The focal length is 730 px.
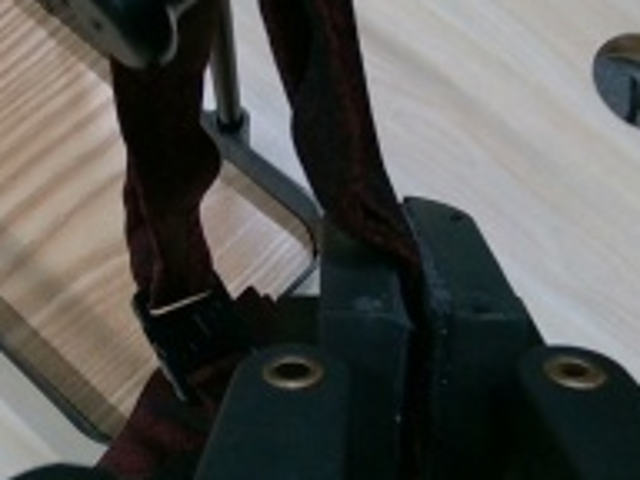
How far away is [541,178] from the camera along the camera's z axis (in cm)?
28.3

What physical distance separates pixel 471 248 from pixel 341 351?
2.4 centimetres

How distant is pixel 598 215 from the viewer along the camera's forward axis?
0.916ft

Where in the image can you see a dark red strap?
(331,65)

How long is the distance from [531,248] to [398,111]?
7.4 centimetres

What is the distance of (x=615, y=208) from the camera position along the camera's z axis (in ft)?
0.92

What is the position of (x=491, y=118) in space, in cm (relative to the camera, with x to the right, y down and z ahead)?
(6.9, -4.9, 29.0)

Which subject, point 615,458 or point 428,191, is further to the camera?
point 428,191

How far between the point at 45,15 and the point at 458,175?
0.17 metres

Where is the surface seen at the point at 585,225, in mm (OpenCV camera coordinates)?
(102, -6, 277)

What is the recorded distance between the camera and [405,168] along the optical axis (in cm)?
27.9

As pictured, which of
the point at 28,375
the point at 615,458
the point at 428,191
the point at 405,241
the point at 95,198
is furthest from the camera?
the point at 428,191

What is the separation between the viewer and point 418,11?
0.31 meters

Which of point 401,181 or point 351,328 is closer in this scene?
point 351,328

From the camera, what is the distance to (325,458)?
61 millimetres

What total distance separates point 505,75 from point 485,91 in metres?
0.01

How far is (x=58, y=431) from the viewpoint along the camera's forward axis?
0.23 metres

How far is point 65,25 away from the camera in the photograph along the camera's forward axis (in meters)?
0.28
